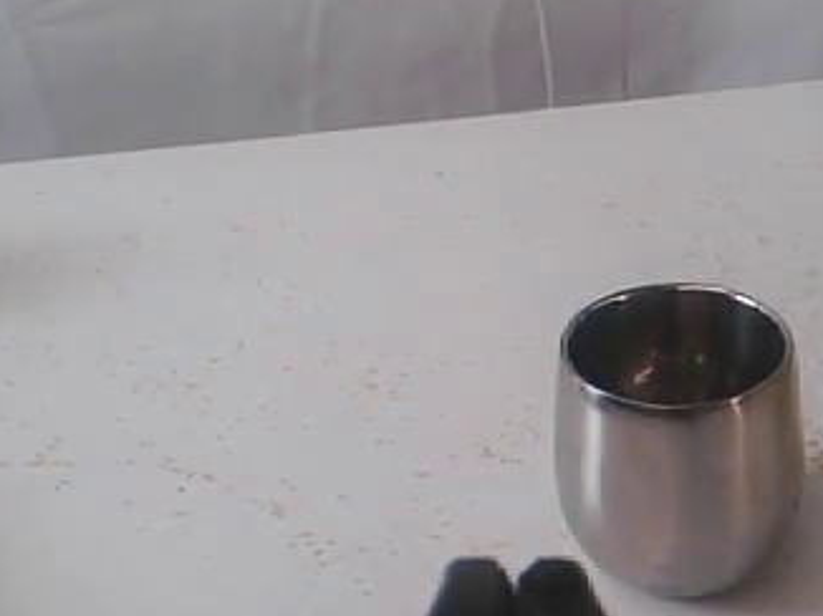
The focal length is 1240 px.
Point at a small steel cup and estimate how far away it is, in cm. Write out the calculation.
Pixel: (677, 385)
Opposite edges: (680, 286), (680, 597)
Apparent size = 597 - 286 = 311 px
Actual size ≈ 9.3 cm
Depth = focal length · actual size / apparent size = 1240 · 9.3 / 311 = 37.1 cm
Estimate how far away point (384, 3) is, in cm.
76.6
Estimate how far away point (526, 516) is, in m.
0.406
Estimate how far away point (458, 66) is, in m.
0.787
